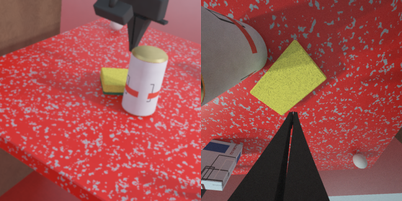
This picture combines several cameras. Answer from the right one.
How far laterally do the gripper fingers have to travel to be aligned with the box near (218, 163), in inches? 7.3 left
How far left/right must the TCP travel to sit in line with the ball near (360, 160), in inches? 7.4 right
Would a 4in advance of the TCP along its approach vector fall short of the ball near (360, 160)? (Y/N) N
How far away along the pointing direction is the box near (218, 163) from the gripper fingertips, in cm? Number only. 1.6
